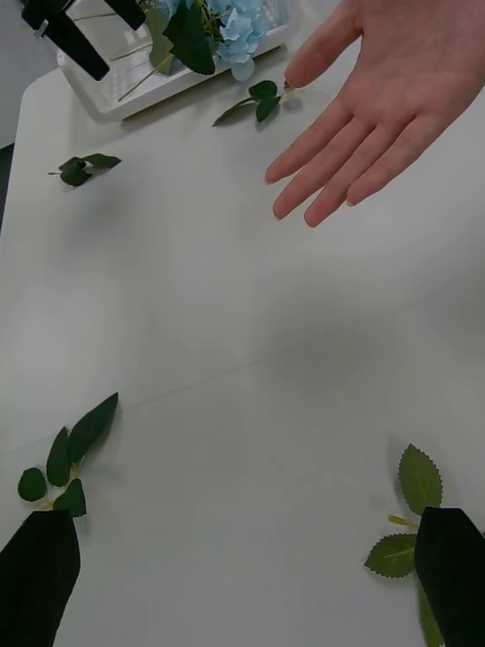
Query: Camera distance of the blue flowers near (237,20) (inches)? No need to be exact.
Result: Estimated at 23 inches.
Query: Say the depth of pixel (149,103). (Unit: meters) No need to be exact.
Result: 0.64 meters or so.
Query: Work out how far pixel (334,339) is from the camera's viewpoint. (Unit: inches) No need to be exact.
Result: Depth: 14 inches.
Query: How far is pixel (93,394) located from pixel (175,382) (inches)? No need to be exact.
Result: I get 4 inches.
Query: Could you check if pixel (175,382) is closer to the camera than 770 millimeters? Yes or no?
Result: Yes
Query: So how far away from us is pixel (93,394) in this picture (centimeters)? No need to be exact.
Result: It's 42 centimeters away.
